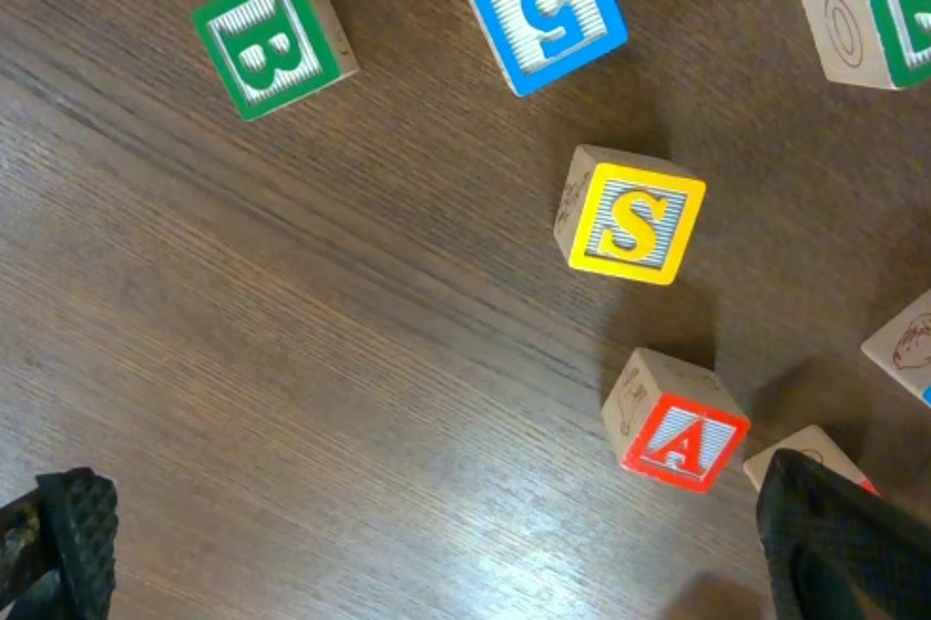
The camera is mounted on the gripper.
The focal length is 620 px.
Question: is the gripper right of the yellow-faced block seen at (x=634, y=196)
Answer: No.

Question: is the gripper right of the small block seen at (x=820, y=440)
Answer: No.

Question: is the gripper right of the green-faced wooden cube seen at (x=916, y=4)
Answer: No.

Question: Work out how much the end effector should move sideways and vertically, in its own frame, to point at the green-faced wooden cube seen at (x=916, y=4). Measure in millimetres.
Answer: 116 millimetres right, 68 millimetres up.

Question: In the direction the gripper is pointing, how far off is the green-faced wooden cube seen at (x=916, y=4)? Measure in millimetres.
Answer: About 85 millimetres.

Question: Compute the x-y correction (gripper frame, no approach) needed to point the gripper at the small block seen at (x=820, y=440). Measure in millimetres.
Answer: 139 millimetres right, 70 millimetres down.

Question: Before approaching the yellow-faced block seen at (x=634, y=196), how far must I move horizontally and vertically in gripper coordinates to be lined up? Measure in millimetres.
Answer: 58 millimetres right, 21 millimetres up.

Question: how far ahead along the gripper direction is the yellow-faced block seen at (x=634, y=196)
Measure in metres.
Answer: About 0.085 metres.

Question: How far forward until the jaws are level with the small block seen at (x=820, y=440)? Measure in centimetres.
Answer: About 9.4 centimetres.

